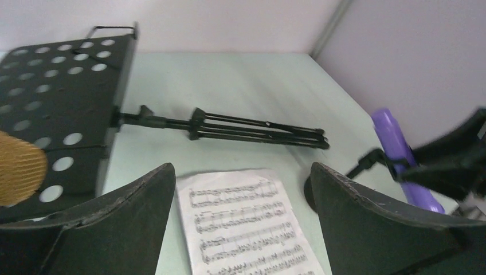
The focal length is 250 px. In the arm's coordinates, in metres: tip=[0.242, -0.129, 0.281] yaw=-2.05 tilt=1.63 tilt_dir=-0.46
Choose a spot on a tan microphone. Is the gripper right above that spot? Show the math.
Tan microphone: at (22, 157)
Where the gripper would land: below the picture
Gap right in the picture ≈ -0.132 m
Gap up in the picture ≈ 0.009 m
Picture right, in the arm's axes = (cos(yaw), sin(yaw)) = (cos(-2.05), sin(-2.05)) = (-0.461, -0.887)
Picture up, in the arm's axes = (-sin(yaw), cos(yaw)) = (0.887, -0.461)
Move = gap right × picture right + gap up × picture up = -0.132 × (-0.461, -0.887) + 0.009 × (0.887, -0.461) = (0.069, 0.113) m
New position = tip + move = (0.242, -0.129) + (0.069, 0.113) = (0.311, -0.016) m
Distance to move = √(0.069² + 0.113²) = 0.132 m
Lined up (within 0.02 m)? 0.132 ≥ 0.02, so no
